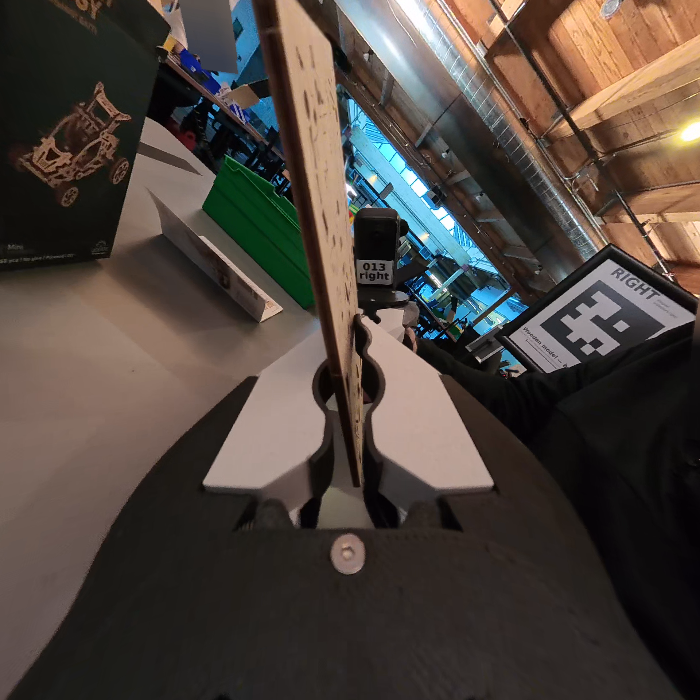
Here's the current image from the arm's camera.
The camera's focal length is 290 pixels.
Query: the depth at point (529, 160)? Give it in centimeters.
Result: About 343.2 cm from the camera.
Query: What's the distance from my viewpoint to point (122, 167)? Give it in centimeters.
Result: It's about 22.7 cm away.
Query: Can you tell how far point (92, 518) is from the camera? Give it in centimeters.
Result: Somewhere near 14.1 cm.
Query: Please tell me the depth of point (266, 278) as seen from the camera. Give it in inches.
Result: The camera is 21.3 in from point (266, 278).
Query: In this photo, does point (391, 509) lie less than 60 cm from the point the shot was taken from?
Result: Yes
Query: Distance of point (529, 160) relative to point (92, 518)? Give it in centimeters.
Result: Roughly 458.6 cm.
